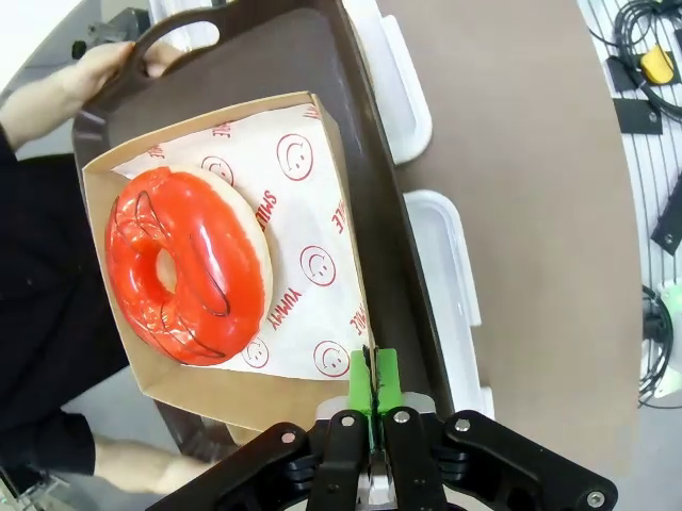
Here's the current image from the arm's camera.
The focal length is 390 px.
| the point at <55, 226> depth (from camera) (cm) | 48 |
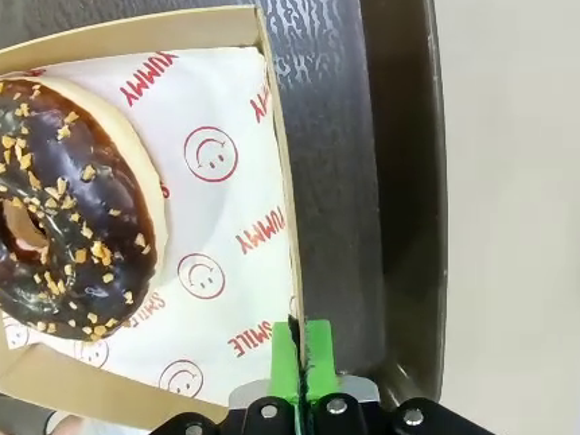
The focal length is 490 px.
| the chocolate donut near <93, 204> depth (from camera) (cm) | 13 |
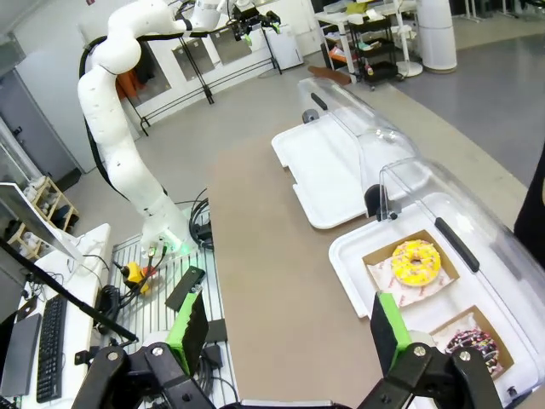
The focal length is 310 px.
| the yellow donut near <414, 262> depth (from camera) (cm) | 52 |
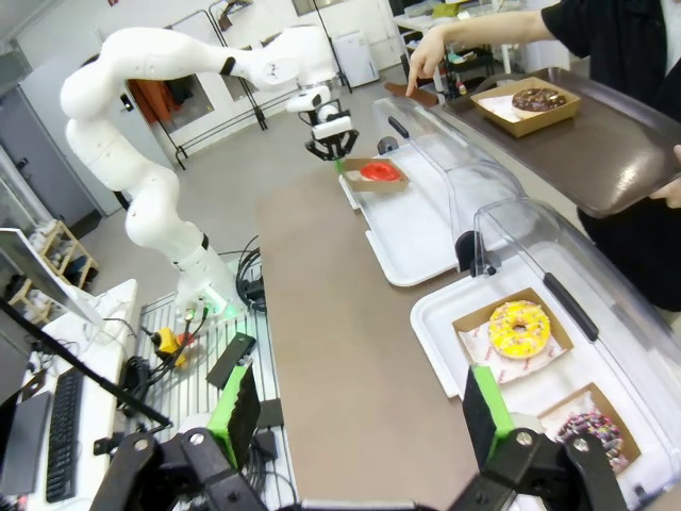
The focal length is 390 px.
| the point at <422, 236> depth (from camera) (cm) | 75 |
